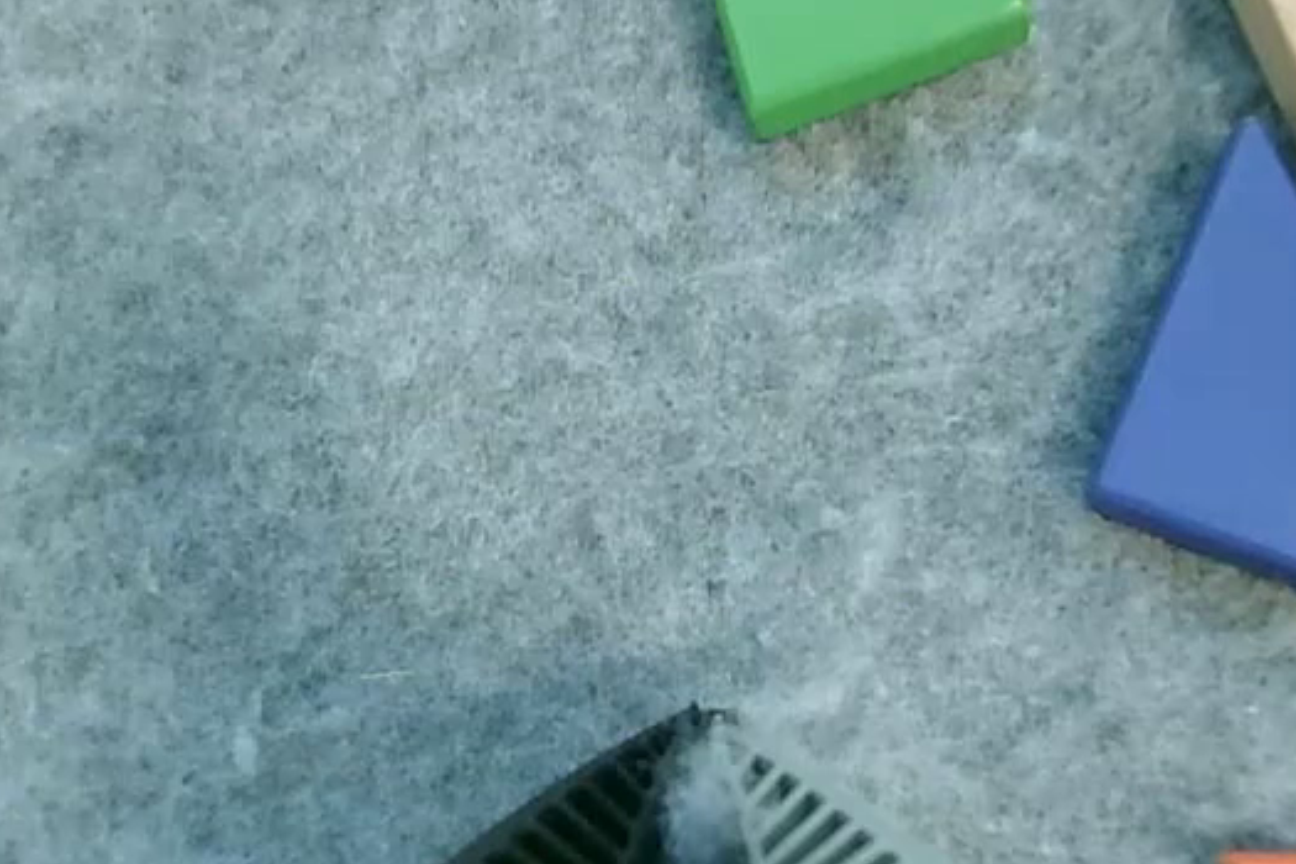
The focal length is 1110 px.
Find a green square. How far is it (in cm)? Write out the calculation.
Location: (860, 40)
Endpoints: (729, 58), (988, 58)
Apparent size = 988 − 729 = 259 px
True size ≈ 3.1 cm
Distance from the camera = focal length × true size ÷ apparent size = 1110 × 3.1 ÷ 259 = 13.3 cm
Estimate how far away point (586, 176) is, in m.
0.145
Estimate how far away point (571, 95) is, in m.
0.146
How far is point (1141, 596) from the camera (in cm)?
12.7
